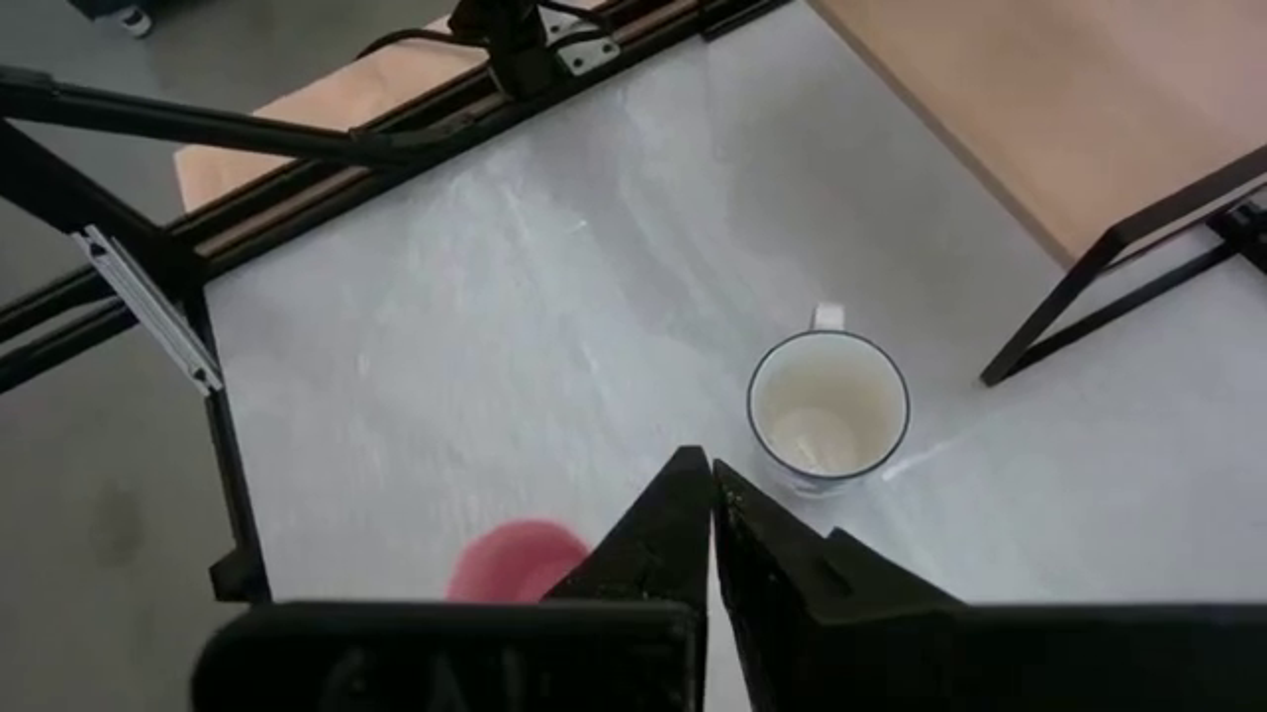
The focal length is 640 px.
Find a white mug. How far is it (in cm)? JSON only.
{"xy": [828, 398], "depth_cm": 34.7}
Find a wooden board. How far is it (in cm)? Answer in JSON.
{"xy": [1093, 97], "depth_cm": 33.9}
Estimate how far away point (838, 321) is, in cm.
36.7
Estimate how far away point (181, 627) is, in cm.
132.3
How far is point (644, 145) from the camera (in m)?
0.57
